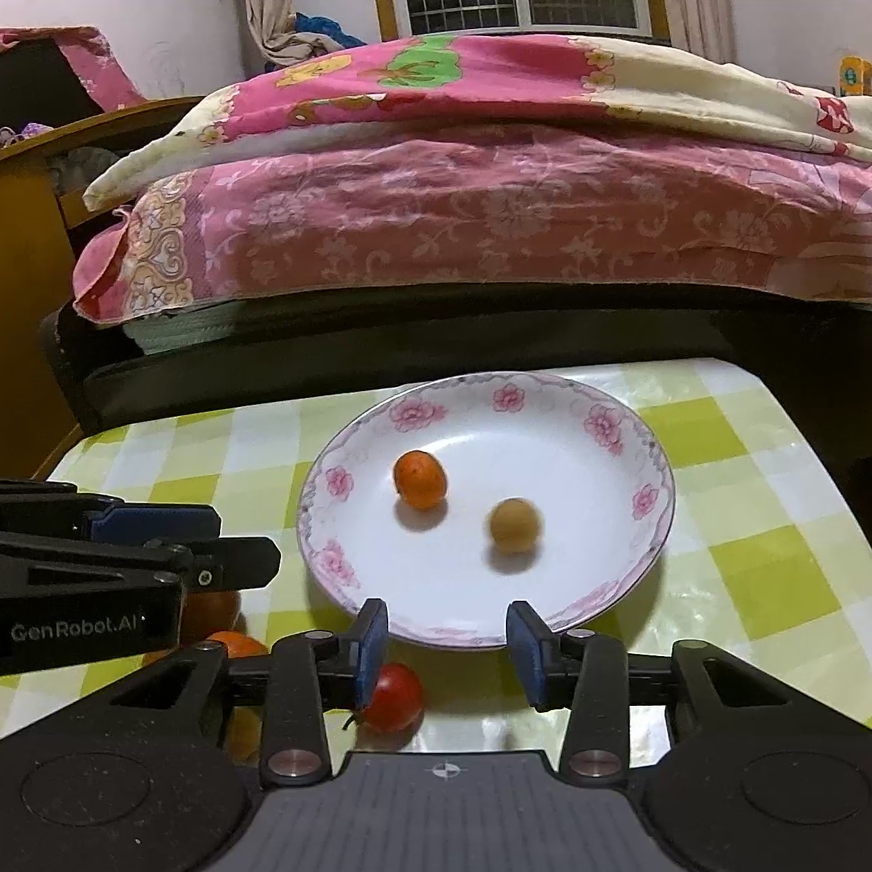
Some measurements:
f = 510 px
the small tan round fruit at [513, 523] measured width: 1.0in
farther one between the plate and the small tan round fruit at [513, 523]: The plate
